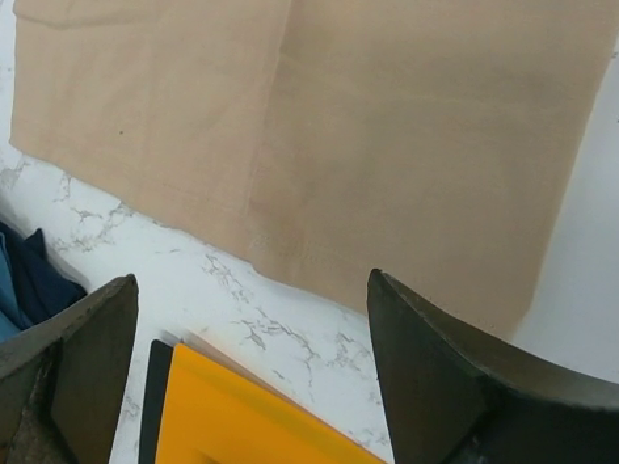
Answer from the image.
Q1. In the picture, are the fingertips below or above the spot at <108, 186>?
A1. Below

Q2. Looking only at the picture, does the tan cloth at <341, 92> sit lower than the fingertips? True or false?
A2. False

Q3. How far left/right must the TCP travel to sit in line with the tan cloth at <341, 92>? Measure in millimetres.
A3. 38mm right

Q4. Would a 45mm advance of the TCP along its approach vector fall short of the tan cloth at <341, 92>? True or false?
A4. True

